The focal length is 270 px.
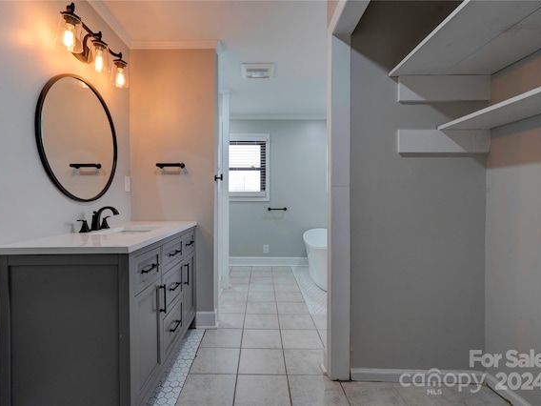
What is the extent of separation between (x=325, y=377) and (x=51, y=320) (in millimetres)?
1518

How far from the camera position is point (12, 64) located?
1.23 m

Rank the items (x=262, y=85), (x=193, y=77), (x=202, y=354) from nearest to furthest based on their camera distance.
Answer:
(x=202, y=354) < (x=193, y=77) < (x=262, y=85)

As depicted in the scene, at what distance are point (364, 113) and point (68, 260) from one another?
1.72m

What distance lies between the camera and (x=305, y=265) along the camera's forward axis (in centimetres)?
459

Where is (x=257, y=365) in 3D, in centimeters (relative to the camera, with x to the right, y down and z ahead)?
(-9, 109, 183)

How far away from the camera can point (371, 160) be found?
1662 mm

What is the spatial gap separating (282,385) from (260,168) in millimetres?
3413

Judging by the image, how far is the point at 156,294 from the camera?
4.78 feet

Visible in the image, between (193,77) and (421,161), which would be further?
(193,77)

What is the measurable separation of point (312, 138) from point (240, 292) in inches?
108

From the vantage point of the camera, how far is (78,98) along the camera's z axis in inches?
65.8

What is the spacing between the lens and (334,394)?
61.7 inches

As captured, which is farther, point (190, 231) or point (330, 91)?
point (190, 231)

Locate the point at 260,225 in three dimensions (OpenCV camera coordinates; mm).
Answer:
(-176, 379, 4602)

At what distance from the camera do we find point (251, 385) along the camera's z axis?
1.63m

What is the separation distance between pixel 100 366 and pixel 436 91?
7.35 feet

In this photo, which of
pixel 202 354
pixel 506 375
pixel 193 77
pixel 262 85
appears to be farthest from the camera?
pixel 262 85

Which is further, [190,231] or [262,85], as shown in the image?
[262,85]

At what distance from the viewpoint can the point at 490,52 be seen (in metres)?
1.40

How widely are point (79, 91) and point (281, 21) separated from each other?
150cm

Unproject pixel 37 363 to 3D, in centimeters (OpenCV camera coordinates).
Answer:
(-102, 70, 116)

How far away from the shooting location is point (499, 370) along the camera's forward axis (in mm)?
1589
